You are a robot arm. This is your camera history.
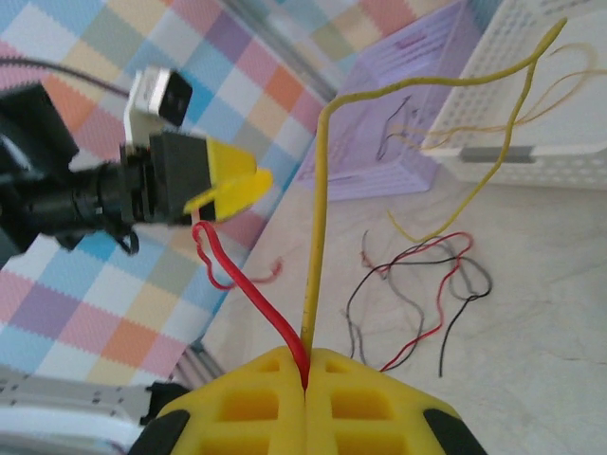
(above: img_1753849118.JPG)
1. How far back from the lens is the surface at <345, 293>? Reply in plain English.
55.8 cm from the camera.
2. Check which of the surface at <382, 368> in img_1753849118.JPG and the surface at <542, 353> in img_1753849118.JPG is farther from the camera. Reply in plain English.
That would be the surface at <382, 368> in img_1753849118.JPG.
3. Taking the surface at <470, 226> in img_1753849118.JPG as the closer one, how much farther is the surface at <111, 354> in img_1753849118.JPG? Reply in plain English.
32.3 cm.
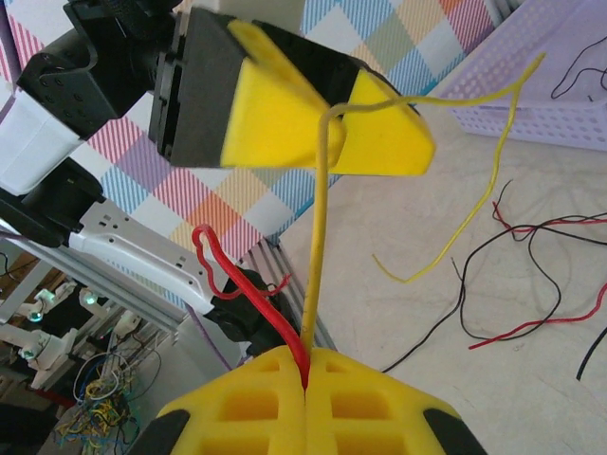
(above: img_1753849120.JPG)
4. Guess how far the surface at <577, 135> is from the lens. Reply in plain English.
Roughly 42.9 cm from the viewpoint.
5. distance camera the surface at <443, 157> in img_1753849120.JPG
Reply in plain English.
It's 61.2 cm away.
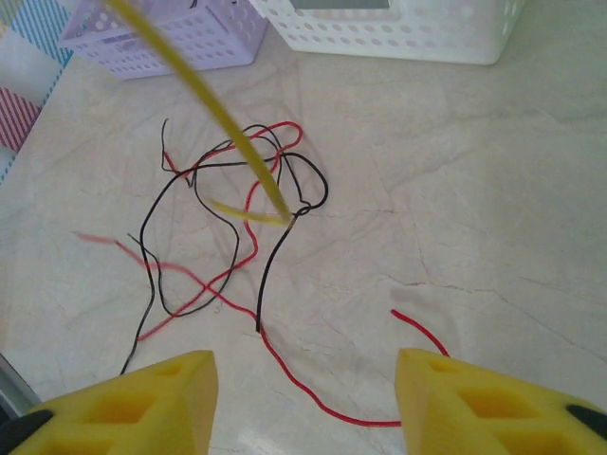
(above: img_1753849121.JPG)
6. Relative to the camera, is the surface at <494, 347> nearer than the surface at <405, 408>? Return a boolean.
False
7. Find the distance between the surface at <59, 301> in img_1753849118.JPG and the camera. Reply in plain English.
It's about 71.9 cm away.
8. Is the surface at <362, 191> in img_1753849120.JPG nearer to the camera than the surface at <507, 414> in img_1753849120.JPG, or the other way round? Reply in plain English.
It's the surface at <507, 414> in img_1753849120.JPG.
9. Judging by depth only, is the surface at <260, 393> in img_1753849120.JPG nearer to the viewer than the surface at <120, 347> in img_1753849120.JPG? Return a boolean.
True
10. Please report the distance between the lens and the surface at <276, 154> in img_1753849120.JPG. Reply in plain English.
I'd estimate 12.0 cm.
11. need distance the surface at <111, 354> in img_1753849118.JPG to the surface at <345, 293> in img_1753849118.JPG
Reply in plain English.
About 54.0 cm, straight-line.
